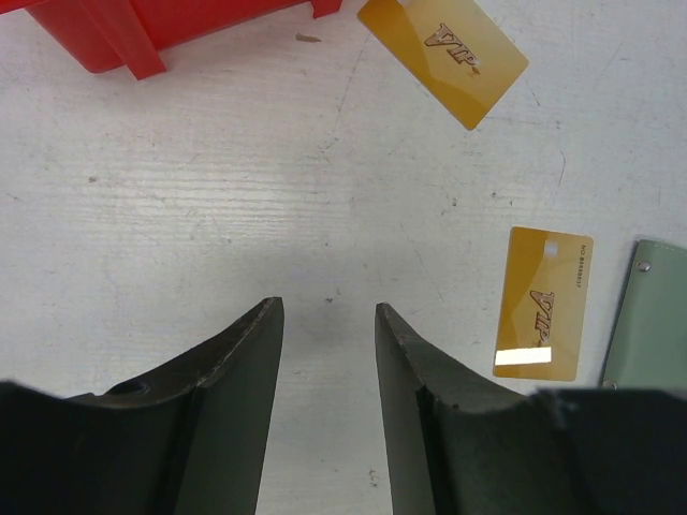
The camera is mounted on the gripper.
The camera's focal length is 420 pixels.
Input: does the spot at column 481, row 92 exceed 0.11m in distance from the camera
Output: yes
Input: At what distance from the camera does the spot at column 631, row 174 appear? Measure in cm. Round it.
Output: From where the picture was taken, the spot at column 631, row 174 is about 25cm away.
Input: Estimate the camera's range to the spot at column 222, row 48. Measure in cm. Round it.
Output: The spot at column 222, row 48 appears at a camera distance of 20cm.
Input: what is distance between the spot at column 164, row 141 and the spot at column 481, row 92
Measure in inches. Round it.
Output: Straight-line distance, the spot at column 164, row 141 to the spot at column 481, row 92: 7in.
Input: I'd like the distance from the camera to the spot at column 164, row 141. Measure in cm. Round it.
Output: Looking through the camera, the spot at column 164, row 141 is about 20cm away.
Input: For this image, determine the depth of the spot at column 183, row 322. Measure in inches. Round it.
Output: Seen from the camera, the spot at column 183, row 322 lies at a depth of 8in.
